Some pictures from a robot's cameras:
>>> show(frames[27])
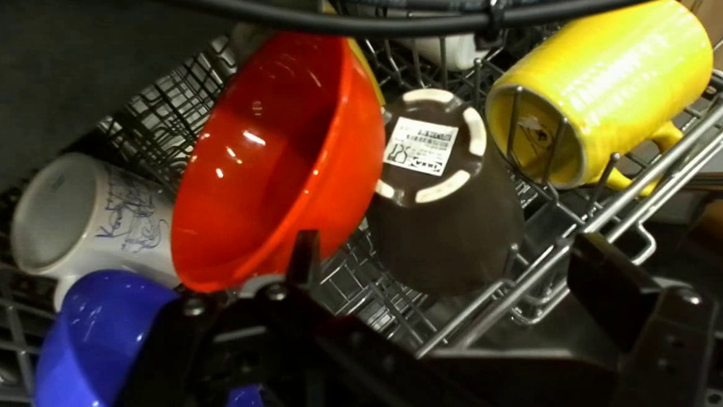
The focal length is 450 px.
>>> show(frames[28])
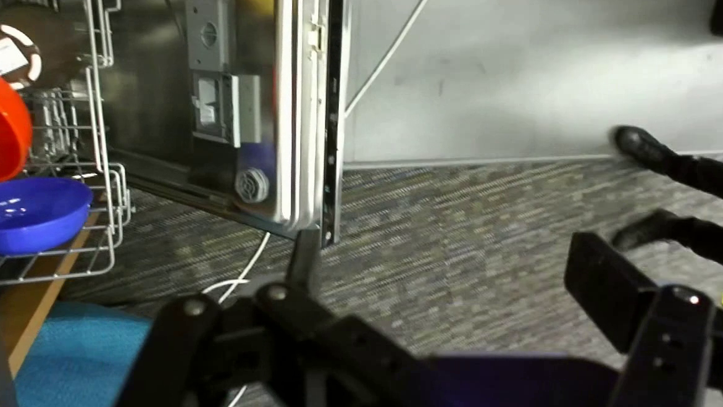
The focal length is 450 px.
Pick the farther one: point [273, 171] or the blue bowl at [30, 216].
Point [273, 171].
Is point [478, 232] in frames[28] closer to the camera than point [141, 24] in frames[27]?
No.
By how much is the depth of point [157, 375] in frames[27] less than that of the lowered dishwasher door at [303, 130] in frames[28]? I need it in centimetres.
51.9 cm.
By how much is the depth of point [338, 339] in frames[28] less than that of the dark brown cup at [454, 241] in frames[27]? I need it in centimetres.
13.4 cm.
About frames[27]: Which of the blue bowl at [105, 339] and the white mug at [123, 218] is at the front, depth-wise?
The blue bowl.
